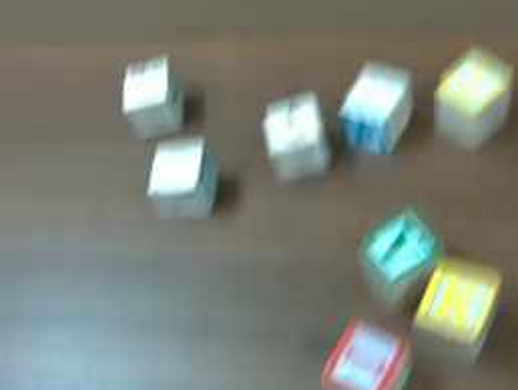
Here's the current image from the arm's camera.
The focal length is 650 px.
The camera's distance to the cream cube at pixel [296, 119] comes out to 38 cm.
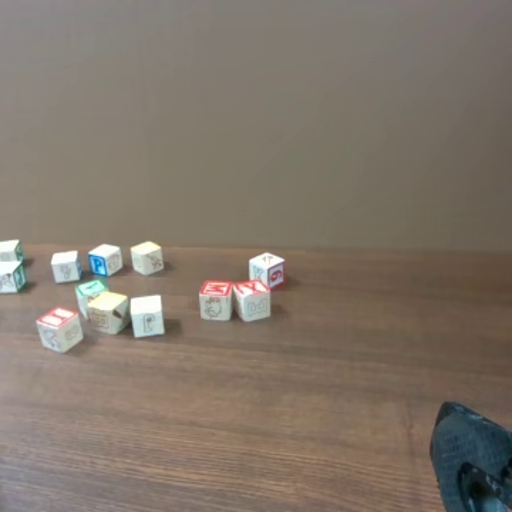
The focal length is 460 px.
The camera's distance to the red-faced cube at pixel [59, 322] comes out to 44 cm.
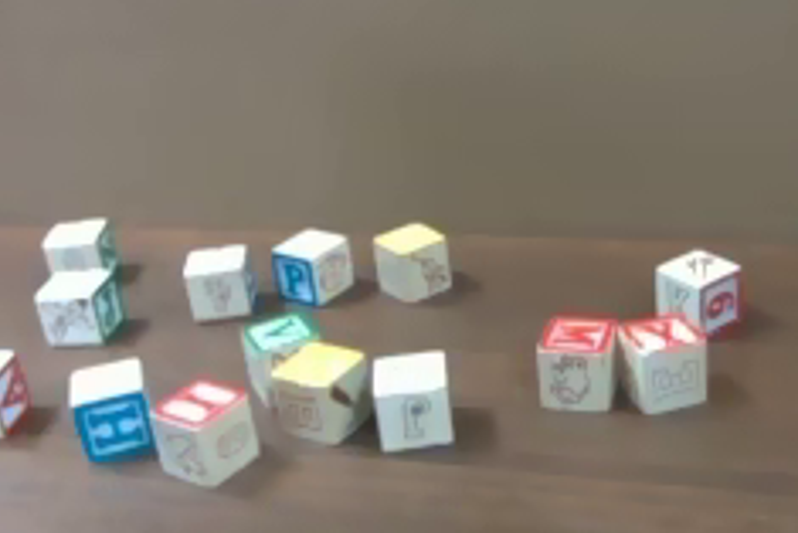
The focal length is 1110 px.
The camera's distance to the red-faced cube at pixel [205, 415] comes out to 44 cm.
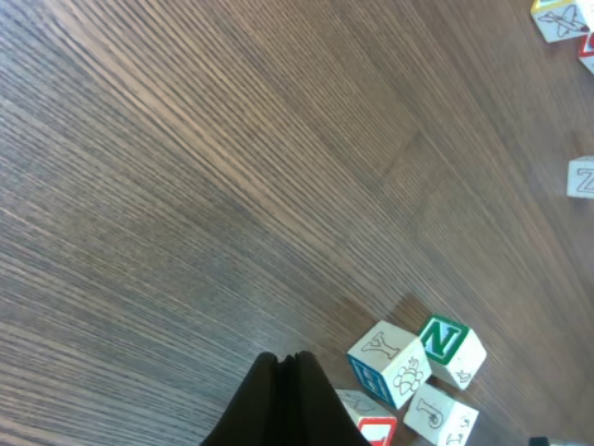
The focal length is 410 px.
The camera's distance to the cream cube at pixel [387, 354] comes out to 22 cm.
